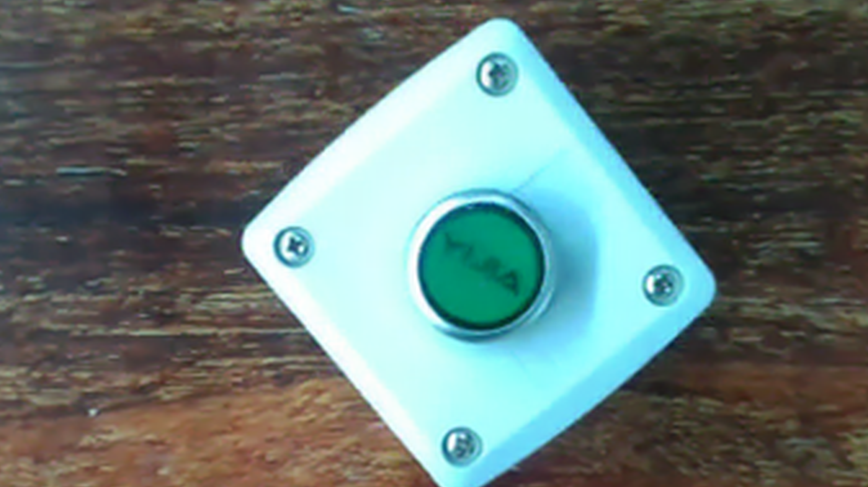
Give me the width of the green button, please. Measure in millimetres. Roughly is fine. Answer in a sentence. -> To grasp the green button, the gripper must open about 25 millimetres.
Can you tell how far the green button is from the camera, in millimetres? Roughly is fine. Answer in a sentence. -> The distance between the lens and the green button is 218 millimetres.
